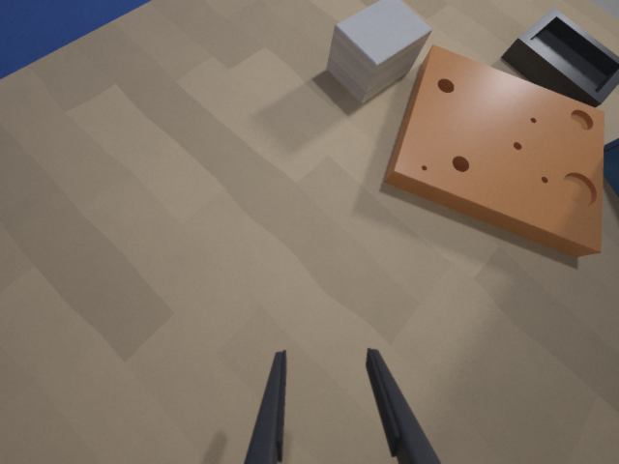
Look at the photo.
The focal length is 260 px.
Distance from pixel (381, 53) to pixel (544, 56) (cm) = 17.1 cm
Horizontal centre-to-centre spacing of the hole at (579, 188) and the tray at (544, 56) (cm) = 14.7 cm
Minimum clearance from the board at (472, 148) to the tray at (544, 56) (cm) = 0.4 cm
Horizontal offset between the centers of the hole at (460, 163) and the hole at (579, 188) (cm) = 9.9 cm
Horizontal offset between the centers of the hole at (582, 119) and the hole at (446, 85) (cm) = 12.4 cm
